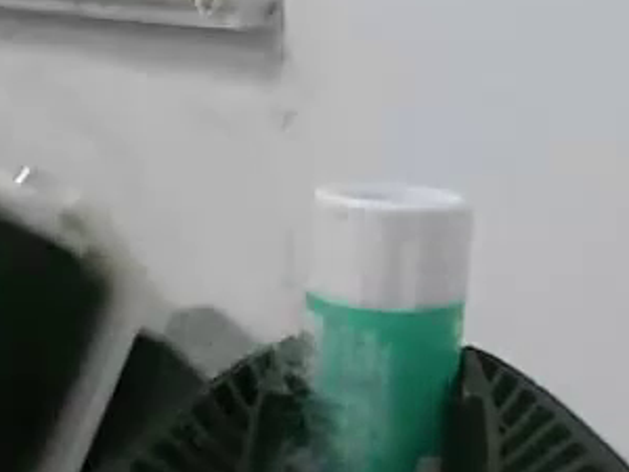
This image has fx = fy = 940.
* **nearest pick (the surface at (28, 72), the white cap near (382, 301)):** the white cap near (382, 301)
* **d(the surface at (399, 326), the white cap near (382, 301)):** 0.004 m
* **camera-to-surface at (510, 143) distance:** 0.500 m
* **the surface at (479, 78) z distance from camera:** 0.508 m
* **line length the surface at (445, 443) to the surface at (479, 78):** 0.406 m
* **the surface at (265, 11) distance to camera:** 0.623 m
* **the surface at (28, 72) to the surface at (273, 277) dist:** 0.352 m
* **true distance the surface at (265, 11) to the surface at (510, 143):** 0.210 m
